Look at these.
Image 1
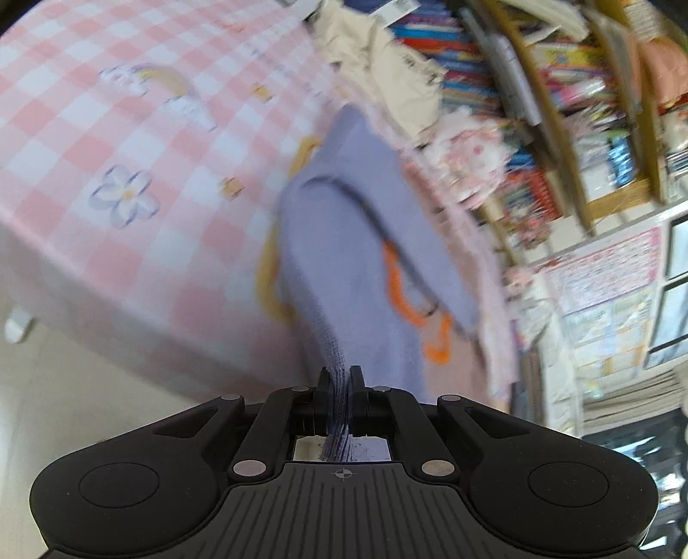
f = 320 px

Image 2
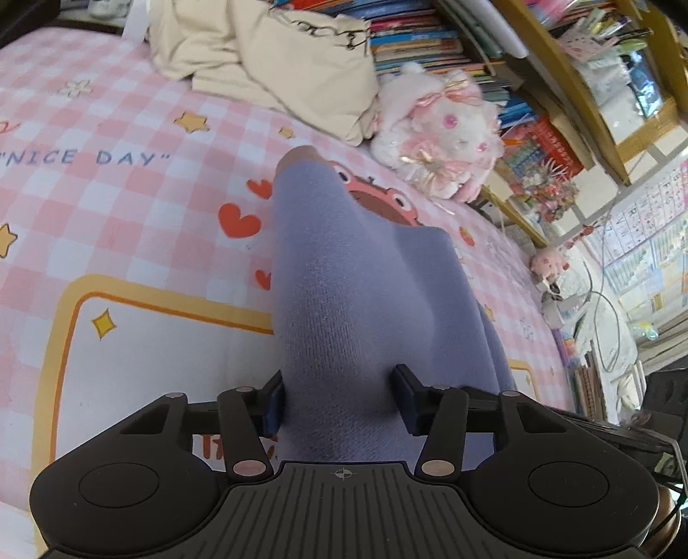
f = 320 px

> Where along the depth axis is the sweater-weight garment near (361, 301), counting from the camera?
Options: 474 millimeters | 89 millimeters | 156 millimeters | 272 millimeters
156 millimeters
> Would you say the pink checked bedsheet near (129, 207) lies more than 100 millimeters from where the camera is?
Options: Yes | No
Yes
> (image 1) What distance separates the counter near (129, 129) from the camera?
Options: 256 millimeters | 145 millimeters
145 millimeters
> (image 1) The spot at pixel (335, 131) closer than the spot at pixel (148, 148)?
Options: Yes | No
No
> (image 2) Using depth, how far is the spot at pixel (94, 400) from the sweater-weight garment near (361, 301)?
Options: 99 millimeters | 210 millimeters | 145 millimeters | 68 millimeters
145 millimeters
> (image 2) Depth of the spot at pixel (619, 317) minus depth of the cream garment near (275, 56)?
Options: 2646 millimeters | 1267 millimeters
1267 millimeters
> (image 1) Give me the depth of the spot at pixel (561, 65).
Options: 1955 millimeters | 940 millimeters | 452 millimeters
452 millimeters
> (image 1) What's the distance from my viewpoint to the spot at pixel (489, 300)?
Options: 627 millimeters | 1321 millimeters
627 millimeters
